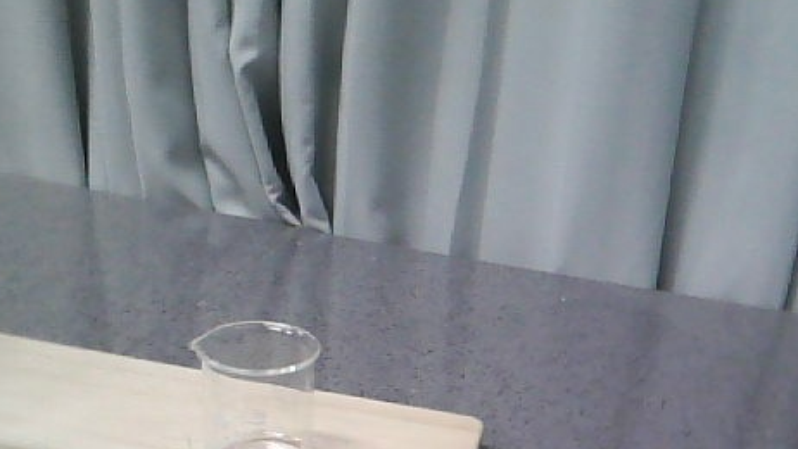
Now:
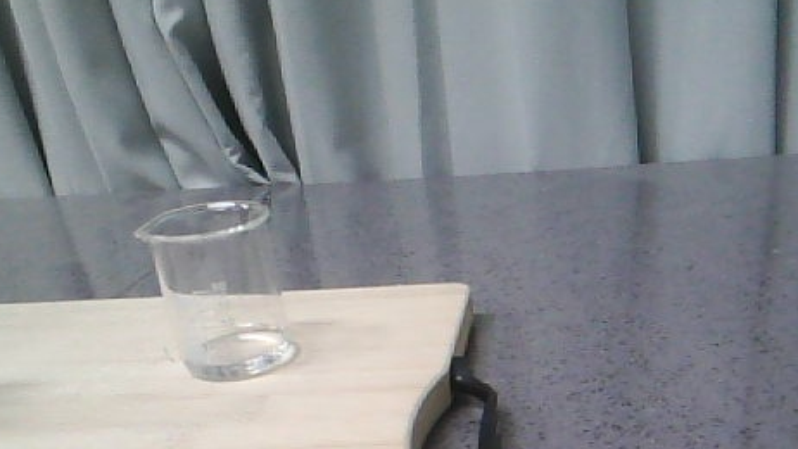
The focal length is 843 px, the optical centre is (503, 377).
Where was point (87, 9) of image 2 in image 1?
[162, 27]
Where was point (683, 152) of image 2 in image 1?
[699, 287]
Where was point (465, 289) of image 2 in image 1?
[479, 425]
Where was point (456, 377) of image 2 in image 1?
out of view
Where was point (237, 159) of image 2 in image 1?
[275, 198]
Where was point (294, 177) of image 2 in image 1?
[326, 226]
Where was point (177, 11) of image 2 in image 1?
[252, 50]
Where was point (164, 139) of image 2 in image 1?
[209, 160]
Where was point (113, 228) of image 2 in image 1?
[142, 246]
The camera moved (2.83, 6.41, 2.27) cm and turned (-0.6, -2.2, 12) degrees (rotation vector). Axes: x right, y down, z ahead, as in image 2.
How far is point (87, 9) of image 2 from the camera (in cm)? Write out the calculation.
Match in image 1: (162, 27)
Lens distortion: small
Without the rotation = (162, 27) rotated by (0.6, 2.2, -12) degrees = (133, 97)
Shift in y = 97 - 9 = 88 px
Pixels from centre = 97 - 377 = -280 px
Depth = (focal length * move down - pixels from centre * move ahead) / shift = (843 * 6.41 - (-280) * 2.27) / 88 = (5403.63 - (-635.6)) / 88 = 6039.23 / 88 = 68.6 cm
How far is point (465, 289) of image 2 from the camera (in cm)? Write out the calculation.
Match in image 1: (479, 425)
Lens distortion: small
Without the rotation = (479, 425) rotated by (0.6, 2.2, -12) degrees = (521, 417)
Shift in y = 417 - 289 = 128 px
Pixels from centre = 417 - 377 = 40 px
Depth = (focal length * move down - pixels from centre * move ahead) / shift = (843 * 6.41 - 40 * 2.27) / 128 = (5403.63 - 90.8) / 128 = 5312.83 / 128 = 41.5 cm
